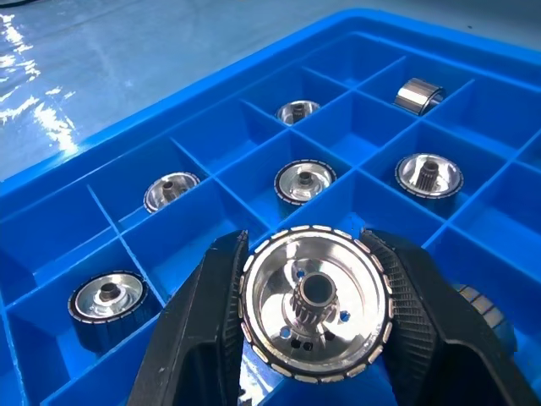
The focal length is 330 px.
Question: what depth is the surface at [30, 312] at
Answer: The surface at [30, 312] sits about 15.2 cm away.

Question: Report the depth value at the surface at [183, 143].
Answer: It's 21.5 cm away.

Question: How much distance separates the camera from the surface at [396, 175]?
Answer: Roughly 18.9 cm from the viewpoint.

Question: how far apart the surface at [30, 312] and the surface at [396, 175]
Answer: It's about 19.6 cm.

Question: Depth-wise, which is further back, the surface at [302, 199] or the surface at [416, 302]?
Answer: The surface at [302, 199], it's more distant.

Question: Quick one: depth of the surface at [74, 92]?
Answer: I'd estimate 36.3 cm.

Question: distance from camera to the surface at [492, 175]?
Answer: The surface at [492, 175] sits about 18.3 cm away.

